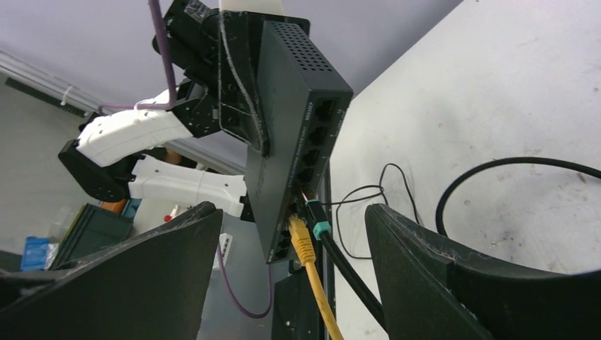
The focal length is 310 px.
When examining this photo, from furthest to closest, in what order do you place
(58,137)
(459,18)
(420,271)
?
(58,137), (459,18), (420,271)

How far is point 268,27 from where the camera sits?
0.205m

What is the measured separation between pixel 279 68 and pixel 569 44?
14.71 inches

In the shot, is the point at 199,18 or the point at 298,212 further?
the point at 199,18

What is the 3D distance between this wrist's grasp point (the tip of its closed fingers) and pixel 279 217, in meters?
0.067

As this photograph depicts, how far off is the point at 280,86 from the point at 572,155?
30.9 cm

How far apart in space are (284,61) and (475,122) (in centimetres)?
33.9

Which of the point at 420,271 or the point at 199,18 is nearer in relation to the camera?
the point at 420,271

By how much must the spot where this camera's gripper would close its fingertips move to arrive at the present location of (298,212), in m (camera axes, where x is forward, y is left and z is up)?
(0.053, -0.003, -0.010)

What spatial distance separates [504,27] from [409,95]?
16.6 cm

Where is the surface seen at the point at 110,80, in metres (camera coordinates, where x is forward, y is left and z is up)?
(0.717, 0.441, 0.210)

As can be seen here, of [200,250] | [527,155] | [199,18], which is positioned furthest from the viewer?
[527,155]

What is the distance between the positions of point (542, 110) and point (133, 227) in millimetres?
2628

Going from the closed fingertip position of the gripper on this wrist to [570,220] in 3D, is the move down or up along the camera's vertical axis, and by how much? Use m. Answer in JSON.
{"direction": "down", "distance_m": 0.030}

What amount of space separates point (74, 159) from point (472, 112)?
577mm

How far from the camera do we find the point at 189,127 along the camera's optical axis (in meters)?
0.407

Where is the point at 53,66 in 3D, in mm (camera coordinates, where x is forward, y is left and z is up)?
(693, 559, 236)

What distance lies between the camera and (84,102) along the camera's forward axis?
0.741 metres

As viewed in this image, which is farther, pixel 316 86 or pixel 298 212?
pixel 298 212

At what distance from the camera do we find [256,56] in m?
0.251

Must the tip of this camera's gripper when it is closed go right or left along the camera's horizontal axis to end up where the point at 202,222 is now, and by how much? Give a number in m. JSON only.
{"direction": "left", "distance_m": 0.035}

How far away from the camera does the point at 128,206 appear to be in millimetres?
2471

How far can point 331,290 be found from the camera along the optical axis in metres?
0.500

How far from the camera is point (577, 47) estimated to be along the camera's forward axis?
0.345m

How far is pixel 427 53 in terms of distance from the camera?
0.554 meters

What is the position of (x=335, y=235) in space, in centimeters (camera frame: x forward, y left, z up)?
(55.1, -6.7, -11.8)

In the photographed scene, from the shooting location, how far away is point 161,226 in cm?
10.7
